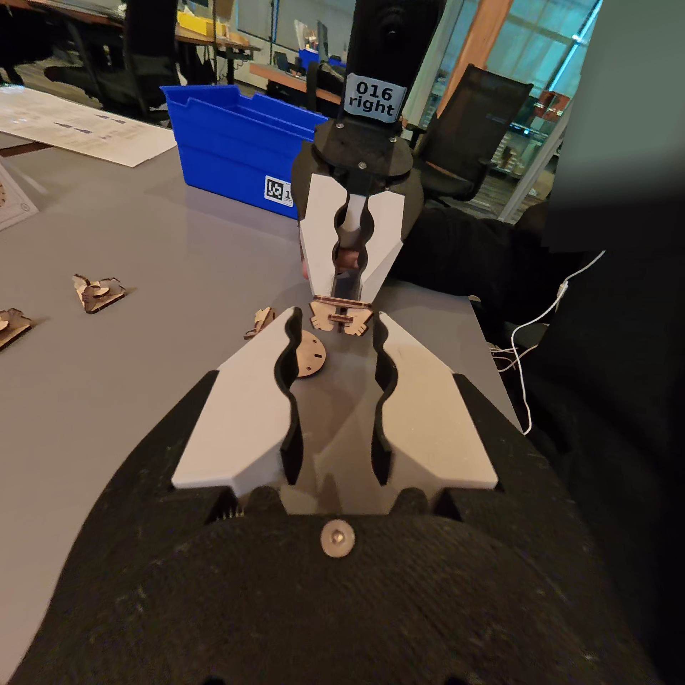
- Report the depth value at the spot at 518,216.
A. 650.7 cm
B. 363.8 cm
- B
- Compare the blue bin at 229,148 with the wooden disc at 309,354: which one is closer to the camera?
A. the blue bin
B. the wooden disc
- B
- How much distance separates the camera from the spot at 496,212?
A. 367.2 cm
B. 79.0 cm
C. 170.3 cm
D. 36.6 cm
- A
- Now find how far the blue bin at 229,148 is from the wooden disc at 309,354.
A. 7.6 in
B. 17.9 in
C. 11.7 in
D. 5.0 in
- C
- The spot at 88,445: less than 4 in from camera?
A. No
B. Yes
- A
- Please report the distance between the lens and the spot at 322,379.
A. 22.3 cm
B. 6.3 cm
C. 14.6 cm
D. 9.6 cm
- A
